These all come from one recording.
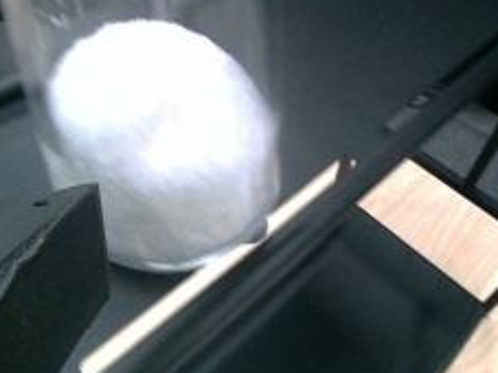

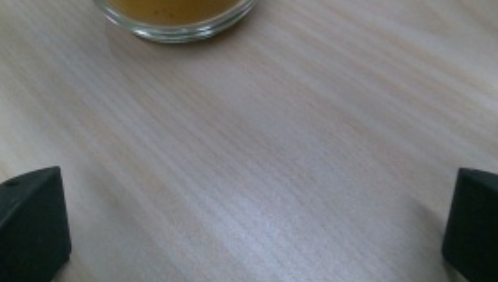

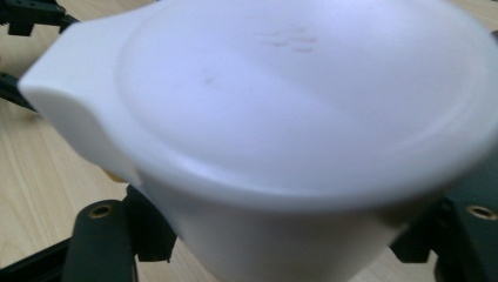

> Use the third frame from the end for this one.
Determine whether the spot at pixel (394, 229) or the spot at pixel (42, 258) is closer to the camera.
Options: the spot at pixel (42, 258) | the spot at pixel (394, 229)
the spot at pixel (42, 258)
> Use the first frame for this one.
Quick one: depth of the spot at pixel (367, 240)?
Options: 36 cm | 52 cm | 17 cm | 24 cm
52 cm
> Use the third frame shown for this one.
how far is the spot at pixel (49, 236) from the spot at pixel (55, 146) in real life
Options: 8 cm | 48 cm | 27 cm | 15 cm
8 cm
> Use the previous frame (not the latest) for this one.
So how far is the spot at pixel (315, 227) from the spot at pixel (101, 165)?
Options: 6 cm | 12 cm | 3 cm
6 cm
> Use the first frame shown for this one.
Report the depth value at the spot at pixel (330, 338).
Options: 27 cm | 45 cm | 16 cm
45 cm
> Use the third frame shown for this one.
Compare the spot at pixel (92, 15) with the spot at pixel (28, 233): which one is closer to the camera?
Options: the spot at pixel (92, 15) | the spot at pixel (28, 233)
the spot at pixel (28, 233)
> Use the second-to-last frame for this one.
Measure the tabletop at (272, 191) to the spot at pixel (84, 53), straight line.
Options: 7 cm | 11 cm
7 cm
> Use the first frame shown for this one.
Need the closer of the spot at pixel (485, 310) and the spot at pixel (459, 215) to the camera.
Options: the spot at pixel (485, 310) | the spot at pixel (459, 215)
the spot at pixel (485, 310)
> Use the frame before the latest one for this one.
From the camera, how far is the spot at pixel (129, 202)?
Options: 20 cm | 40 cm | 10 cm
10 cm
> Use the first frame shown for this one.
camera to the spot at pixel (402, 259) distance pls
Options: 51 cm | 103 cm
51 cm
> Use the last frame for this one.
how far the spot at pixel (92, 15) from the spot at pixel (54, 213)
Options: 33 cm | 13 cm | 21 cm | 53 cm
33 cm
